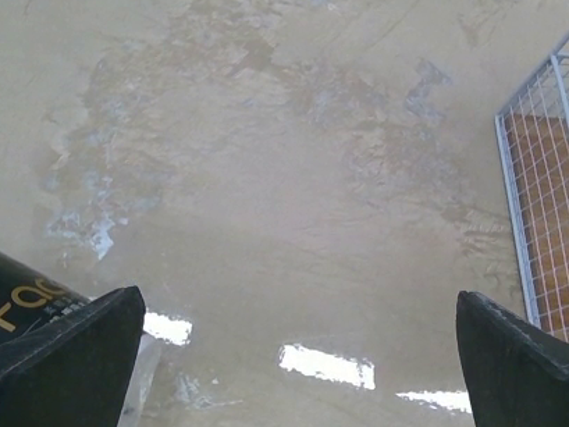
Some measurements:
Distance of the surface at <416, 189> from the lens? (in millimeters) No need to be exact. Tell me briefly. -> About 391 millimeters from the camera.
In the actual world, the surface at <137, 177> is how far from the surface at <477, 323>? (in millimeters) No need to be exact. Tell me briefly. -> Roughly 286 millimeters in a straight line.
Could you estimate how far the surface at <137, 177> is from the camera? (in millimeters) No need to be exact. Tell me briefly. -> 368 millimeters, roughly.
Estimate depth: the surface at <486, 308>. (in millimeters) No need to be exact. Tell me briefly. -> The camera is 123 millimeters from the surface at <486, 308>.
